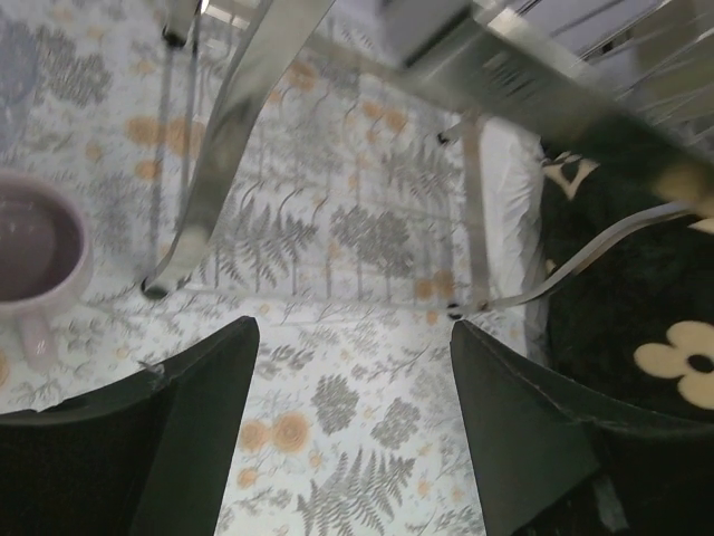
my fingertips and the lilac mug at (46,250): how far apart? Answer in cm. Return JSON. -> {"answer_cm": 32}
